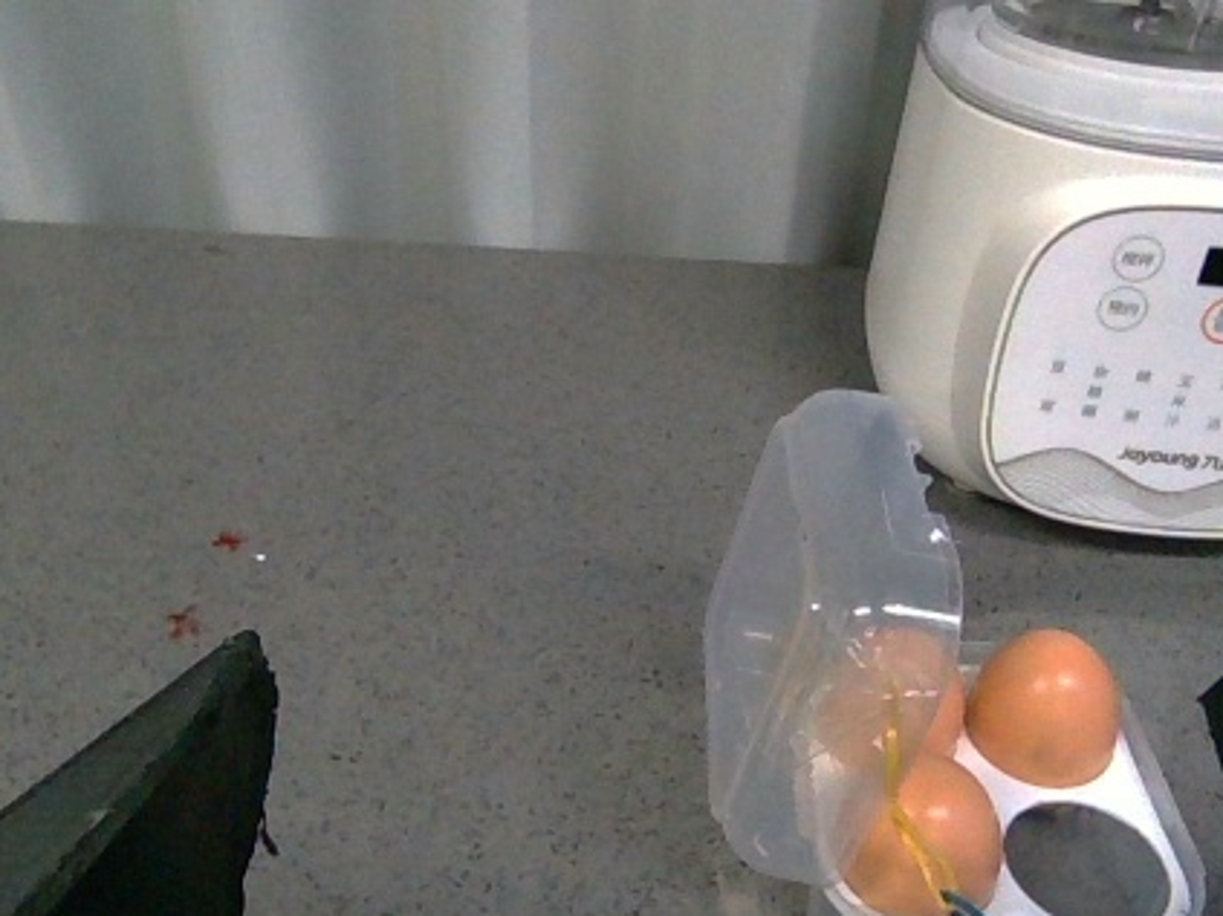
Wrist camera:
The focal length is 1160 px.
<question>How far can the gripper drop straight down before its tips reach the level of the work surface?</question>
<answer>206 mm</answer>
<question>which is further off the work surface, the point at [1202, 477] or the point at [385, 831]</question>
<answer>the point at [1202, 477]</answer>
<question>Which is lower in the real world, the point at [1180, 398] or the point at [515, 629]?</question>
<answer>the point at [515, 629]</answer>
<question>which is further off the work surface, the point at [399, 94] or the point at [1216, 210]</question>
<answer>the point at [1216, 210]</answer>
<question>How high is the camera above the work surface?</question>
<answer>277 mm</answer>
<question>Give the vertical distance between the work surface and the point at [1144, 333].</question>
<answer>108 mm</answer>
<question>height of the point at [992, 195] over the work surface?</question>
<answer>143 mm</answer>
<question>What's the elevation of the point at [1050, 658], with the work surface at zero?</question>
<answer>60 mm</answer>
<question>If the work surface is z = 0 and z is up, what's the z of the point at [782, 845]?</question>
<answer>61 mm</answer>
